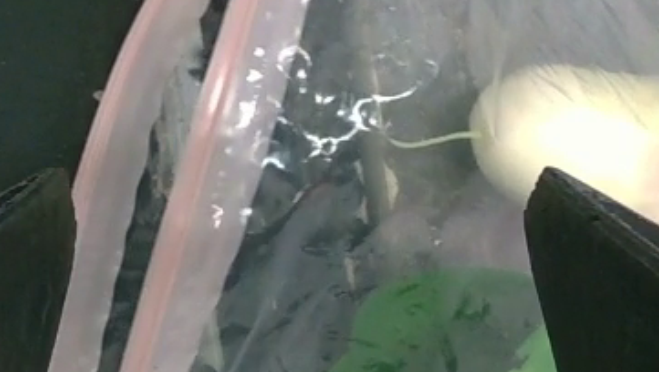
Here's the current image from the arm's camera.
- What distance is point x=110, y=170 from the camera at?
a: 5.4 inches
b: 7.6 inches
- b
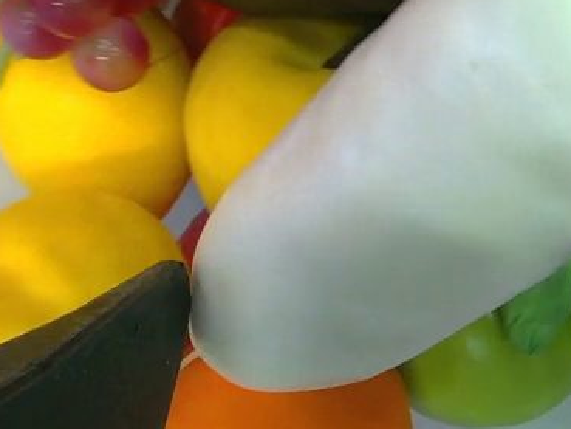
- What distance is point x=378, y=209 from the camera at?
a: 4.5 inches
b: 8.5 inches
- a
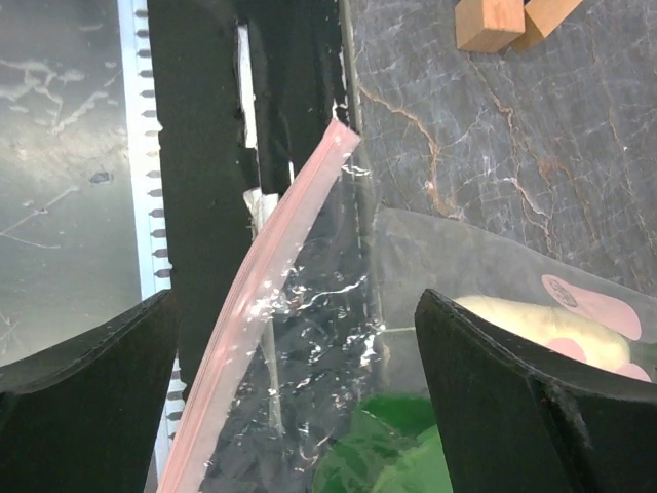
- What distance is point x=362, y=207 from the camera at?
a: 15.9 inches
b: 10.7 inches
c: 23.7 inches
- b
